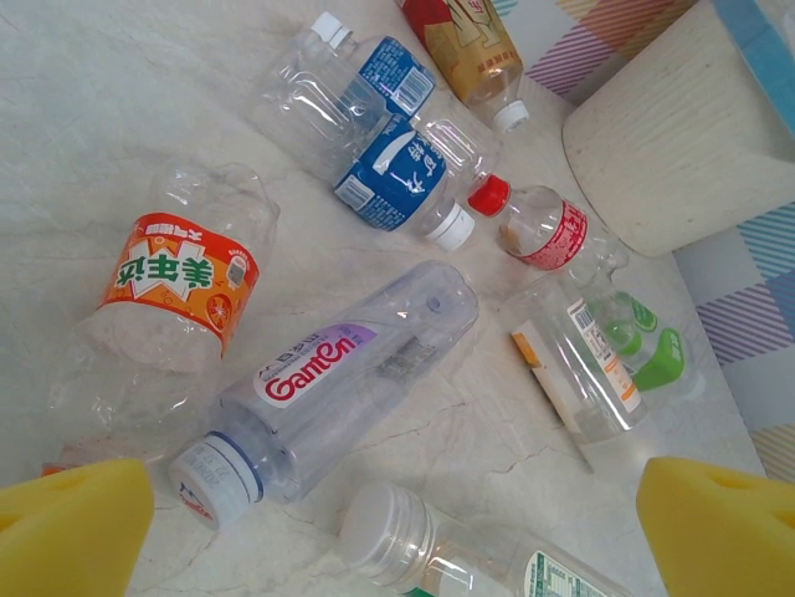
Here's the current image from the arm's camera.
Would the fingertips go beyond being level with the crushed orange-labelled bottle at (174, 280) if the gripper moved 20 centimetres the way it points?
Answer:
Yes.
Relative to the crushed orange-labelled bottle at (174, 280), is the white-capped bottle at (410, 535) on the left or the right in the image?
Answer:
Right.
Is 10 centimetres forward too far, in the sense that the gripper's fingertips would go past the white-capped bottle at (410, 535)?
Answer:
Yes.
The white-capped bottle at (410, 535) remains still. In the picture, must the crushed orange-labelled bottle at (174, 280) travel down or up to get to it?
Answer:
Down.
